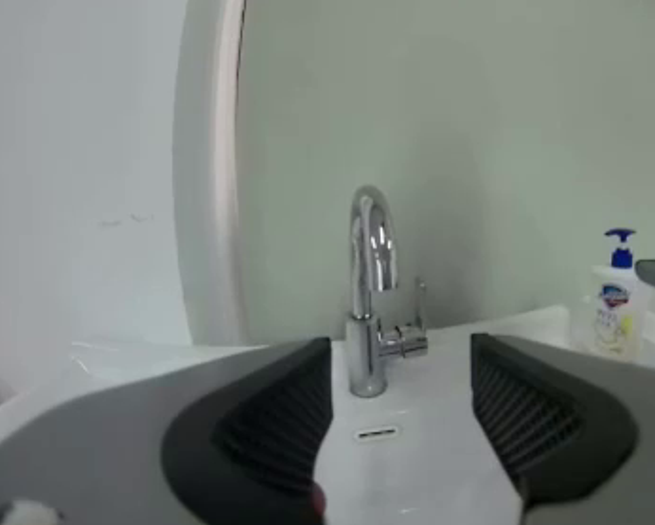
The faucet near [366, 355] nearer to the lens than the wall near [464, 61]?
yes
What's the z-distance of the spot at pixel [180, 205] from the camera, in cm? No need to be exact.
41 cm
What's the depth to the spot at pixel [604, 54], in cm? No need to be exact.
37 cm
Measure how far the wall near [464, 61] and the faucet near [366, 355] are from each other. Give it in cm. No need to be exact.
57 cm
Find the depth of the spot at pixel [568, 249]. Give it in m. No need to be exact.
0.49 m
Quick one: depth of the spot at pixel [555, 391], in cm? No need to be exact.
5 cm
